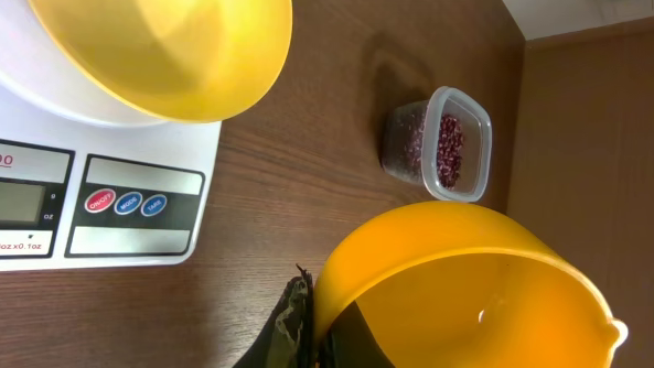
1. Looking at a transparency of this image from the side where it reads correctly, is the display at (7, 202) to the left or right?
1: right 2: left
2
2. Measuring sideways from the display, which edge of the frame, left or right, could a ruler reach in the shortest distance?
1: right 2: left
2
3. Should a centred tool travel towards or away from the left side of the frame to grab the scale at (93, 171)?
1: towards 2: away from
1
